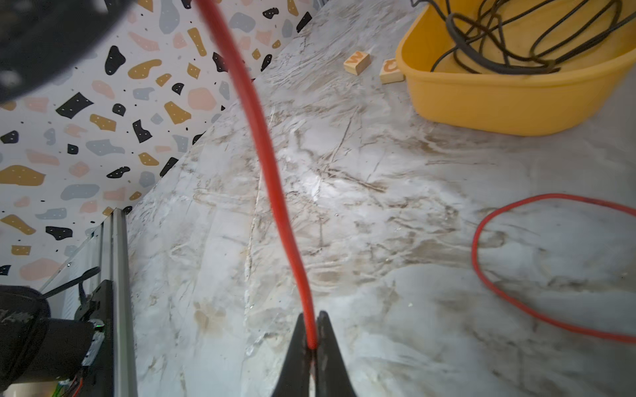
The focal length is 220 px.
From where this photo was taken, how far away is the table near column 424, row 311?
around 16.4 centimeters
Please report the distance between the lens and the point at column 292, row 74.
around 44.5 centimeters
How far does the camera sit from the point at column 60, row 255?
around 50.6 centimeters
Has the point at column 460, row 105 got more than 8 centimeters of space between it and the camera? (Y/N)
Y
